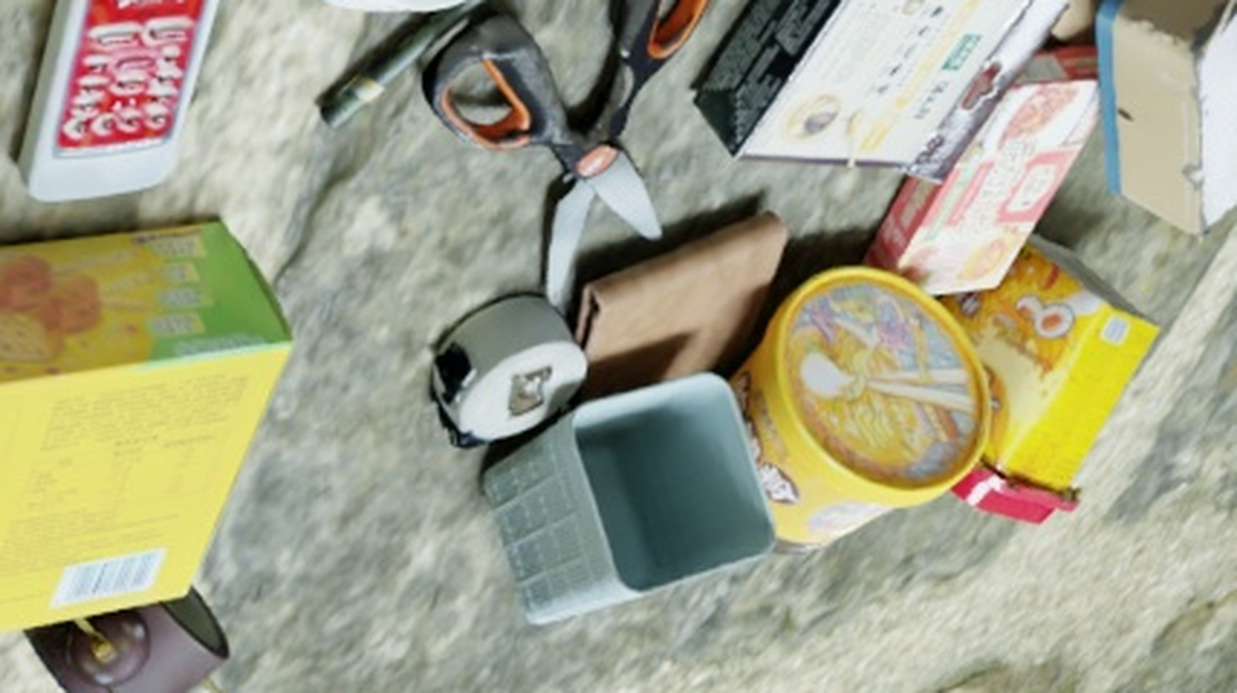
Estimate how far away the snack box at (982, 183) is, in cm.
129.1
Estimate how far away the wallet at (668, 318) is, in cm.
124.2
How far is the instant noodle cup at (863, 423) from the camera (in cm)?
129.0
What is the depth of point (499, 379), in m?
1.173
